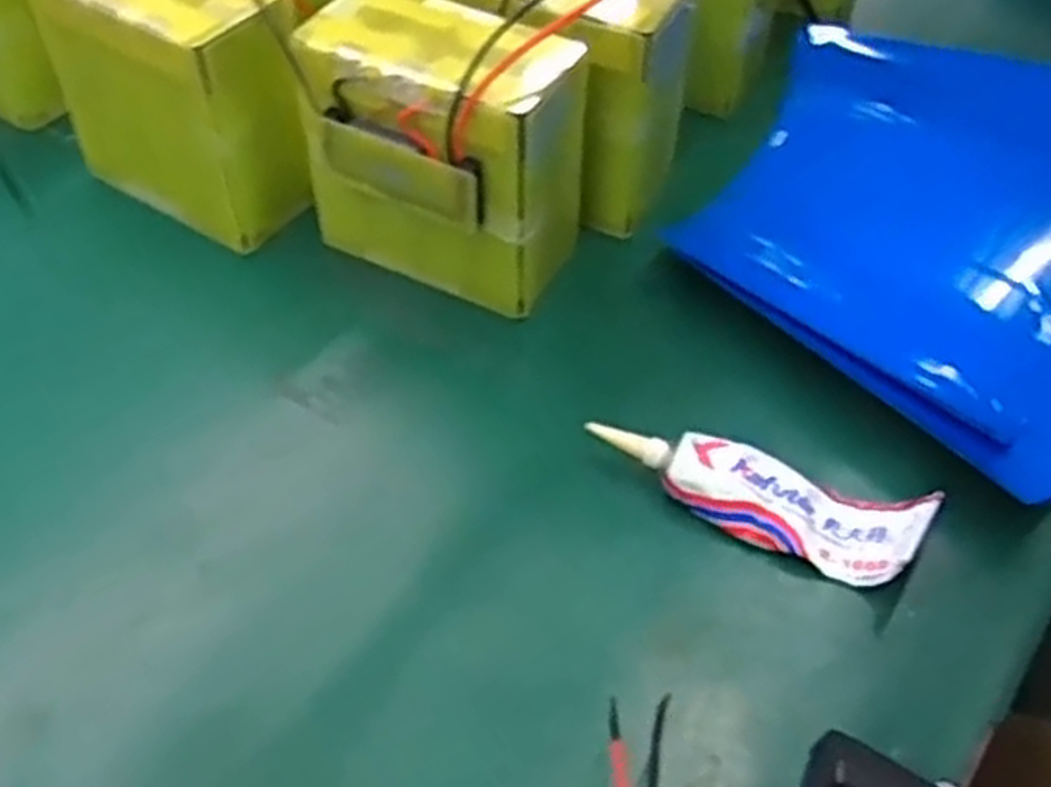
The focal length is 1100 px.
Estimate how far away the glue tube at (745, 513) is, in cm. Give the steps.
Endpoints: (585, 430), (933, 524)
True size ≈ 17.5 cm
Size in pixels = √((933 − 585)² + (524 − 430)²) = 360 px
Depth = focal length × true size ÷ size in pixels = 1100 × 17.5 ÷ 360 = 53.5 cm
